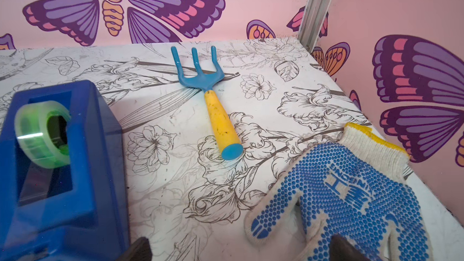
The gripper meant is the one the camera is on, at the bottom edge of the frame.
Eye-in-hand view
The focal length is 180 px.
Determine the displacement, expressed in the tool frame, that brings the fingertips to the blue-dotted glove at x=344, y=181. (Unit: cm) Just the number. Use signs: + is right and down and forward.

[11.0, 3.1, 9.4]

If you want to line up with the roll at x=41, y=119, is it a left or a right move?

left

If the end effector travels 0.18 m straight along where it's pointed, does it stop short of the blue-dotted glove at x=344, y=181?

No.

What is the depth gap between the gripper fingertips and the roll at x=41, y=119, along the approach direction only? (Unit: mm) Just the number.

53

